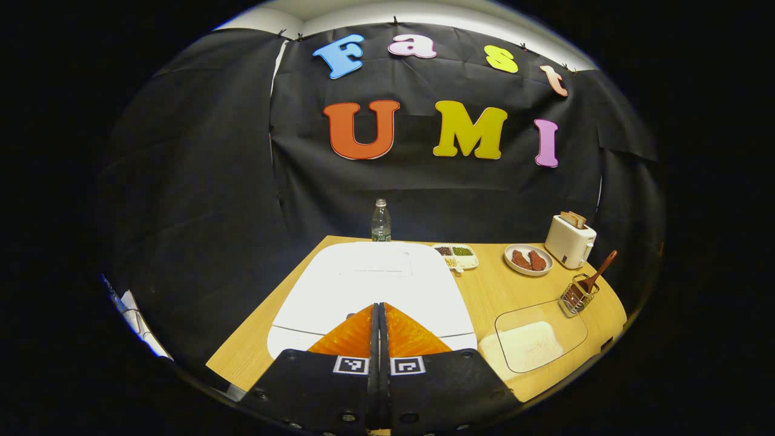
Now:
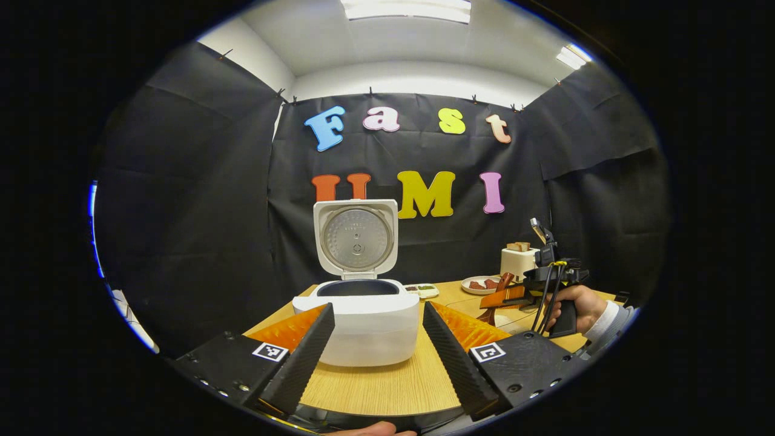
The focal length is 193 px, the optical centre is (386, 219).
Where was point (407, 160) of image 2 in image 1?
[447, 90]
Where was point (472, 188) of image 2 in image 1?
[525, 133]
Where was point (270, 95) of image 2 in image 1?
[269, 37]
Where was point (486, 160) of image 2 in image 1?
[541, 108]
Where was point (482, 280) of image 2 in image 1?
[526, 250]
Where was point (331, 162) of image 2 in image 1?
[348, 89]
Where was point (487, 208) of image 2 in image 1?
[539, 159]
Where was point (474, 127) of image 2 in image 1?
[528, 71]
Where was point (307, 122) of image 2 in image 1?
[316, 52]
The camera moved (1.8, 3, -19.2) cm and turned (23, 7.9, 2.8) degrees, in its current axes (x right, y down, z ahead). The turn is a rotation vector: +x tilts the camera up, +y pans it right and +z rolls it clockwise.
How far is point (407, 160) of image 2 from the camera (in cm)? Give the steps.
In image 1: (447, 90)
Lens distortion: too large to triangulate
Estimated depth: about 99.7 cm
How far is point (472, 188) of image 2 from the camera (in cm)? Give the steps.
In image 1: (525, 133)
Lens distortion: too large to triangulate
Estimated depth: about 101.5 cm
